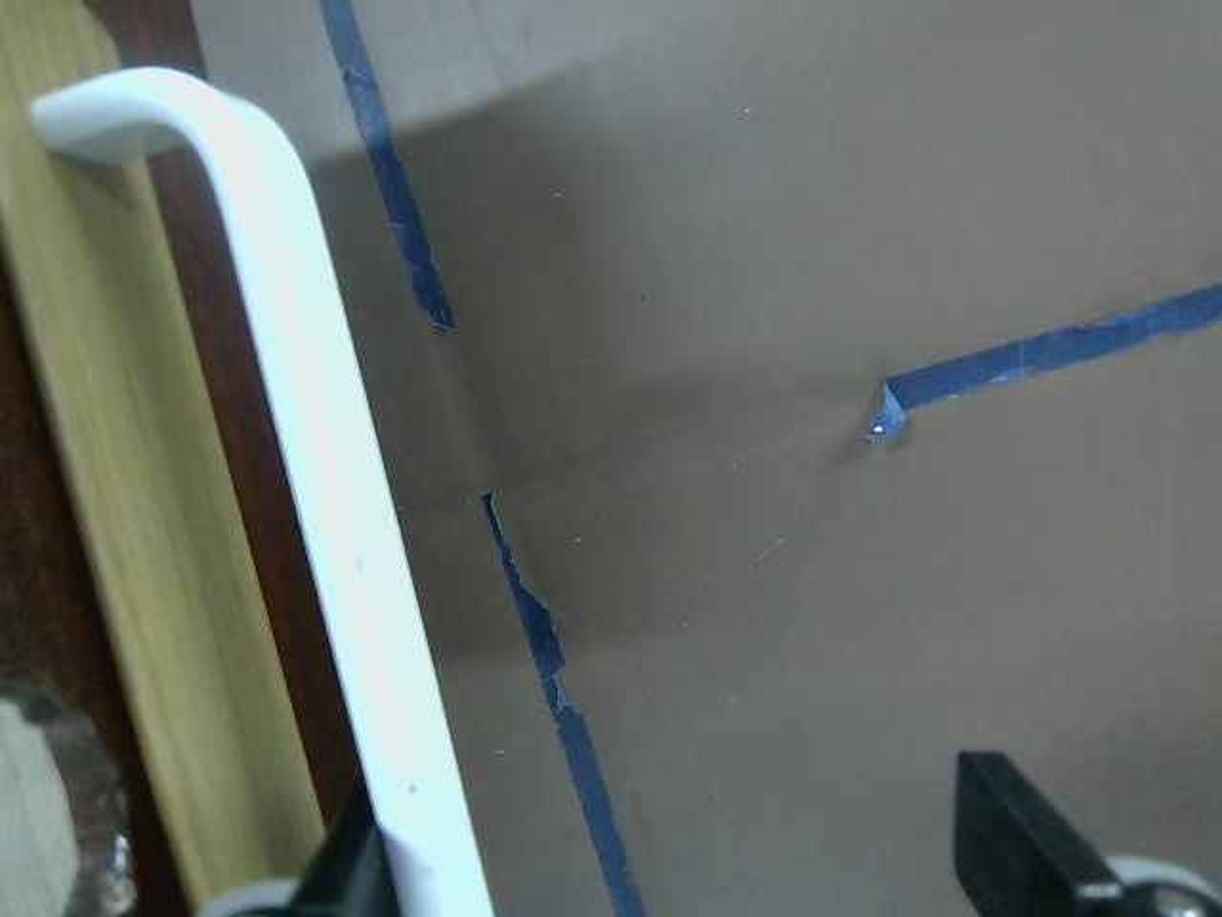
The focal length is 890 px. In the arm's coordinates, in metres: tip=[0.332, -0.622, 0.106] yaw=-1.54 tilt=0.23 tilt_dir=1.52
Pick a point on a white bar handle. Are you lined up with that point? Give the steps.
White bar handle: pixel (121, 115)
Spot straight below the gripper: (741, 623)
Error right in the picture ≈ -0.076 m
Error up in the picture ≈ 0.113 m
Picture right, in the arm's axes = (cos(yaw), sin(yaw)) = (cos(-1.54), sin(-1.54)) = (0.031, -1.000)
Picture up, in the arm's axes = (-sin(yaw), cos(yaw)) = (1.000, 0.031)
Move = error right · picture right + error up · picture up = -0.076 · (0.031, -1.000) + 0.113 · (1.000, 0.031) = (0.111, 0.080) m
Target = tip + move = (0.332, -0.622) + (0.111, 0.080) = (0.443, -0.542) m
Distance to move = √(0.111² + 0.080²) = 0.137 m
Lined up (within 0.02 m)? 0.137 ≥ 0.02, so no
